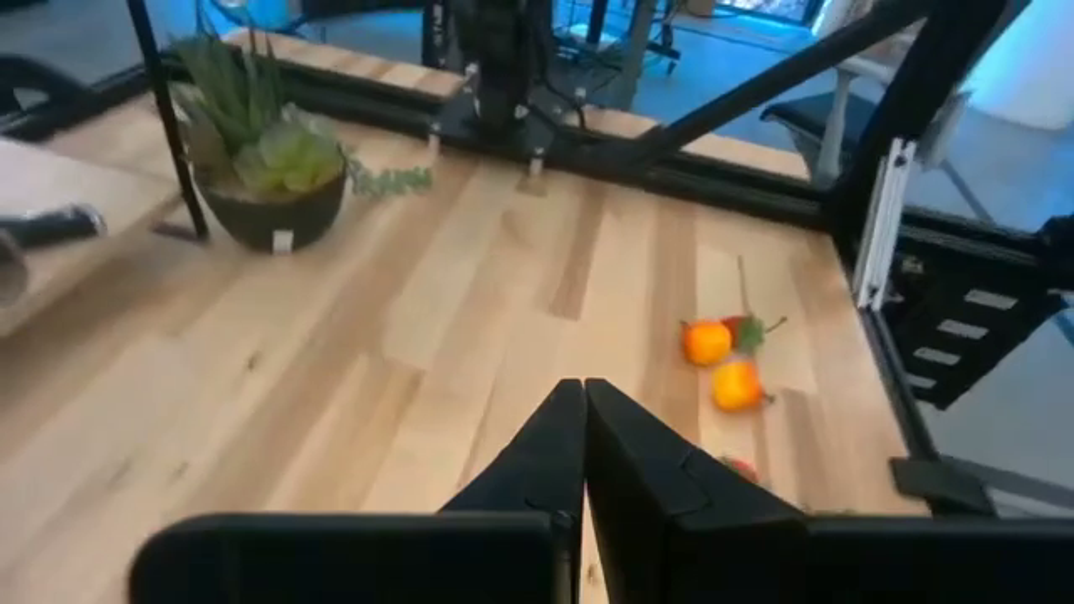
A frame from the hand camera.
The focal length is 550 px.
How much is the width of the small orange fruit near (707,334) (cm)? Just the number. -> 3.3
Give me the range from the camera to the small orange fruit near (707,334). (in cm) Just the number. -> 37.5
